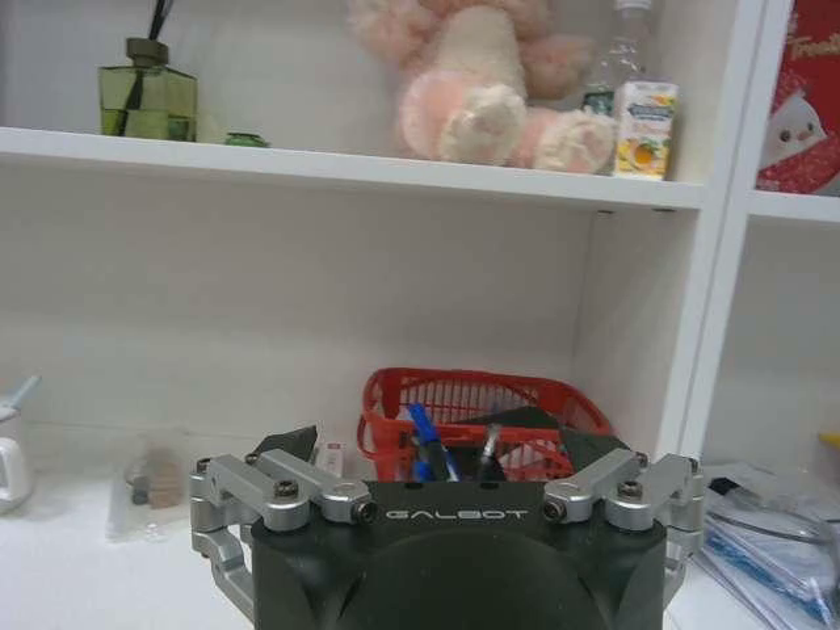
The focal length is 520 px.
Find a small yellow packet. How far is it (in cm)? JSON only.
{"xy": [646, 104], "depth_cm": 41.1}
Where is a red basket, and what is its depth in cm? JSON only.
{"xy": [453, 397], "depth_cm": 65.3}
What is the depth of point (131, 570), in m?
0.422
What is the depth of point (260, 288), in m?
0.637
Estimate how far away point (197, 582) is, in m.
0.415
